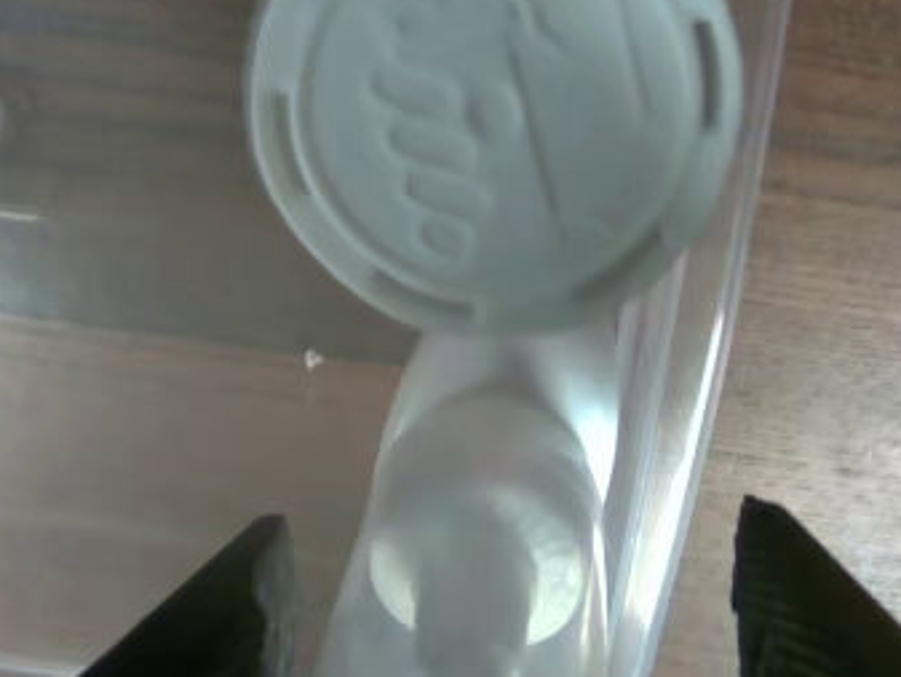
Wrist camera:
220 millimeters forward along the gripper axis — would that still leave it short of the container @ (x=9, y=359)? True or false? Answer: false
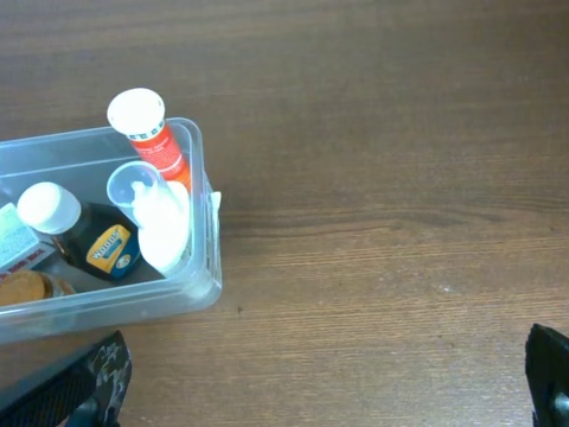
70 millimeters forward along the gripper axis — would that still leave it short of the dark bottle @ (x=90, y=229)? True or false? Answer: true
